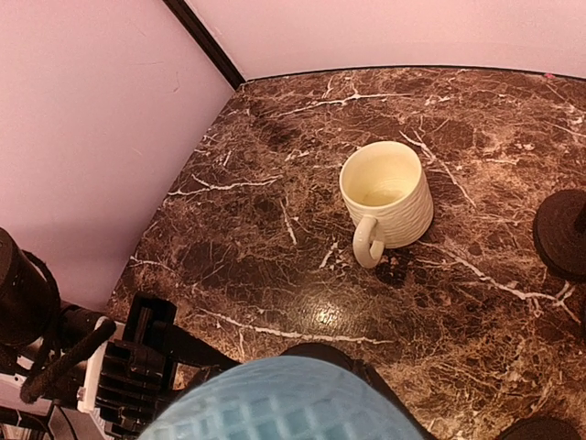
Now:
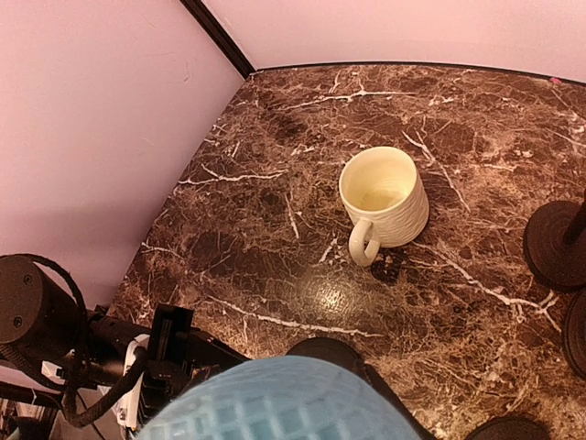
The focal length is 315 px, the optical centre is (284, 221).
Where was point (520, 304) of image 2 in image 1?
[536, 298]
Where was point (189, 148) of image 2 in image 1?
[179, 159]
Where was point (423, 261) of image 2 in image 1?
[431, 260]
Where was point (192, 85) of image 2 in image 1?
[182, 95]
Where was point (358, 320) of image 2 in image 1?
[365, 327]
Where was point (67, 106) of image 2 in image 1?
[54, 113]
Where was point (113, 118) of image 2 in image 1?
[102, 127]
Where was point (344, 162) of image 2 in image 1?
[341, 164]
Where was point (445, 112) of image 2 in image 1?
[442, 110]
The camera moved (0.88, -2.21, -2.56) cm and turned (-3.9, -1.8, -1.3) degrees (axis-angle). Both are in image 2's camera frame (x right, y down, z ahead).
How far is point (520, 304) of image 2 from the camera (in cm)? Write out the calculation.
Match in image 1: (536, 298)
Lens distortion: too large to triangulate
Depth ≈ 26.8 cm
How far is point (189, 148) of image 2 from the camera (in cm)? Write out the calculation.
Match in image 1: (179, 159)
Lens distortion: too large to triangulate
Depth ≈ 73.6 cm
